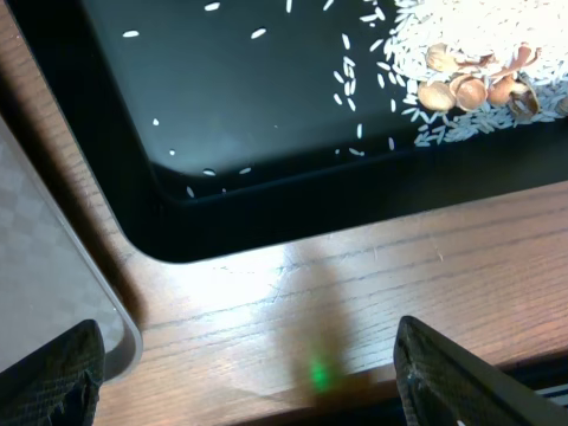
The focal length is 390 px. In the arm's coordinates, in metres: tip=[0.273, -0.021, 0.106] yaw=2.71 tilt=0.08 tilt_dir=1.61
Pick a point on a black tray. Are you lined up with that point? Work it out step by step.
Black tray: at (236, 92)
Going straight down, the gripper lands at: (234, 169)
Offset right in the image ≈ 0.001 m
Offset up in the image ≈ 0.039 m
Image right, in the arm's axes = (cos(yaw), sin(yaw)) = (cos(2.71), sin(2.71)) = (-0.908, 0.418)
Image up, in the arm's axes = (-sin(yaw), cos(yaw)) = (-0.418, -0.908)
Move = offset right × image right + offset up × image up = 0.001 × (-0.908, 0.418) + 0.039 × (-0.418, -0.908) = (-0.017, -0.035) m
Goal = tip + move = (0.273, -0.021) + (-0.017, -0.035) = (0.256, -0.056) m
Length of the move = √((-0.017)² + (-0.035)²) = 0.039 m
Lined up (within 0.02 m)? 0.039 ≥ 0.02, so no
